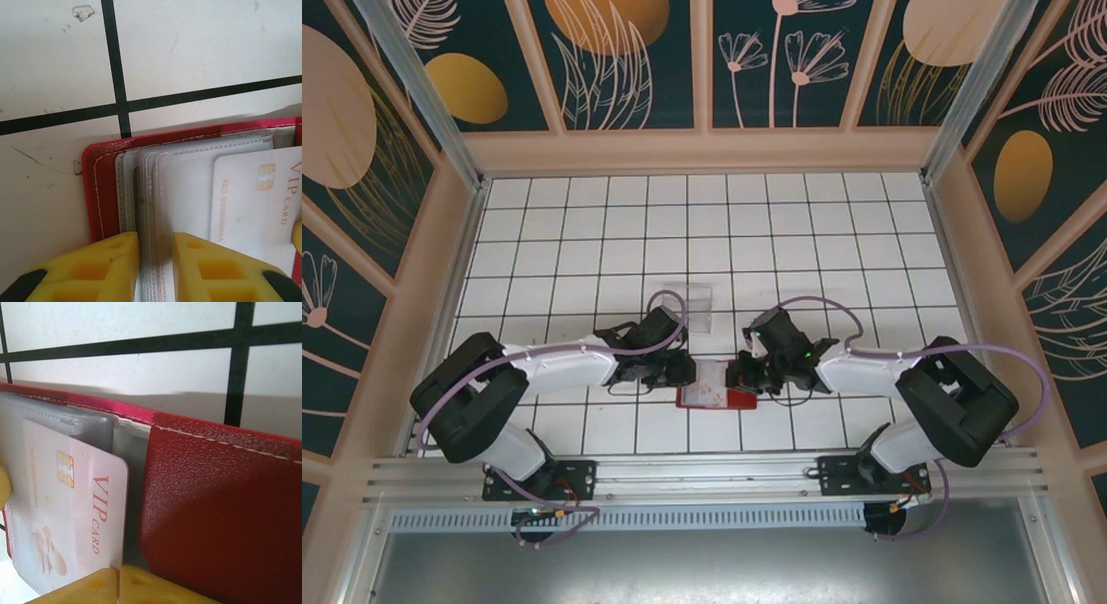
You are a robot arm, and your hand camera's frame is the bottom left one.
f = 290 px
Homework: given the wrist camera view, must the robot's hand move up or down to point directly at the whitish credit card at pixel (72, 507)? Reply in plain English.

That's a move up.

Guess how far the whitish credit card at pixel (72, 507) is from the lens. Give it in centimetres. Round it. Reply in plain English.

I'd say 10 cm.

Is the whitish credit card at pixel (72, 507) to the gripper's left or to its right? Reply in plain English.

From what I can see, left.

